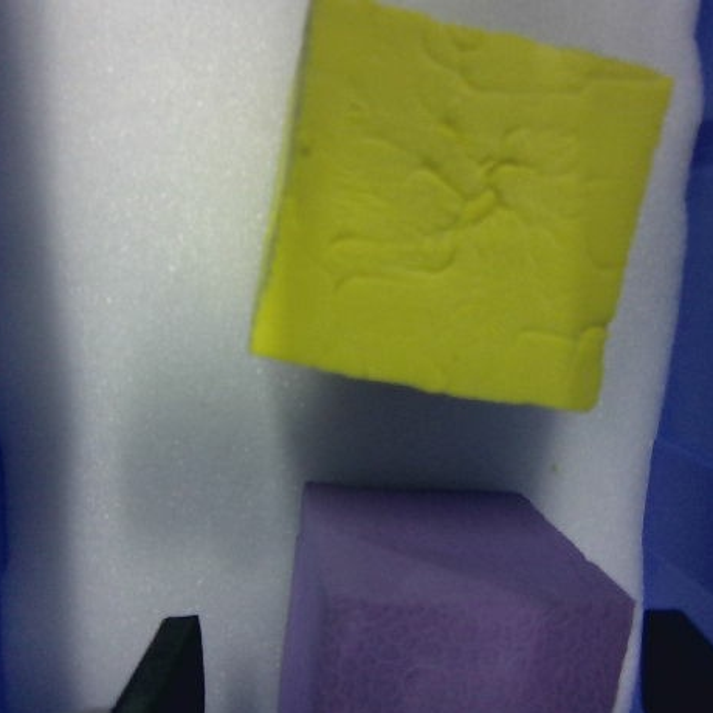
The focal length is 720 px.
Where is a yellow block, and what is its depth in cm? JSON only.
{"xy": [458, 203], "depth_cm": 11.9}
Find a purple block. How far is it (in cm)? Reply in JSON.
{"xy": [458, 622], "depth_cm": 13.0}
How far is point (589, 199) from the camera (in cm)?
12.2
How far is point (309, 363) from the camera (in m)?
0.12
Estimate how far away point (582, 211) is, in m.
0.12
